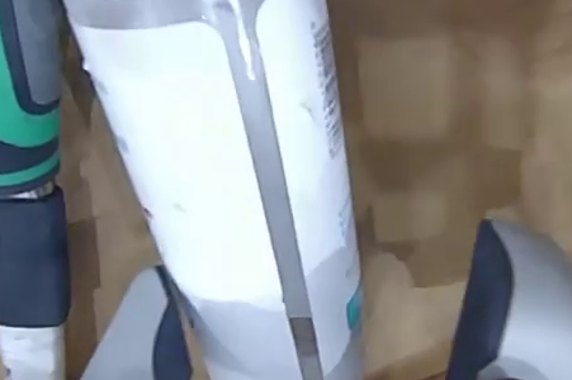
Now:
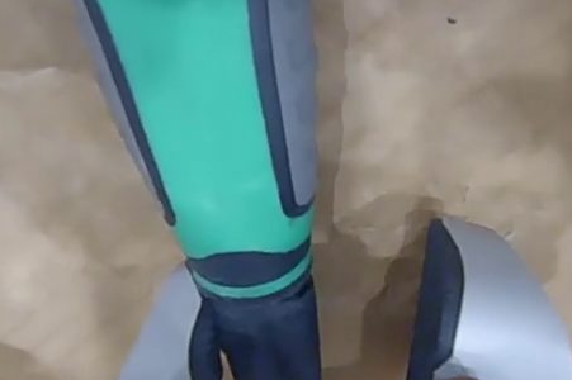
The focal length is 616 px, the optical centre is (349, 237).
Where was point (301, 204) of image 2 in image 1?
[40, 103]
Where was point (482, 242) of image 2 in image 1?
hidden
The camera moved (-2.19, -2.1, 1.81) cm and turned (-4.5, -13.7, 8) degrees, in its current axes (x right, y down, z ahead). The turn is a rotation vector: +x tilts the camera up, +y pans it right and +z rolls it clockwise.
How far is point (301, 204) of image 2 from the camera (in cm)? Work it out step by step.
Same point in image 1: (40, 103)
Lens distortion: small
Corrected for the turn = (40, 103) rotated by (4.5, 13.7, -8) degrees = (186, 97)
Disparity in x = 186 - 301 = -115 px
Pixels from centre = 186 - 349 = -163 px
Depth = (focal length * move right - pixels from centre * move ahead) / disparity = (616 * (-2.19) - (-163) * 1.81) / (-115) = (-1349.04 - (-295.03)) / (-115) = -1054.01 / (-115) = 9.2 cm
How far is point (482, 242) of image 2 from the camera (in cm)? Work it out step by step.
Same point in image 1: hidden, so can't triangulate
Depth by eye ~ 11.1 cm
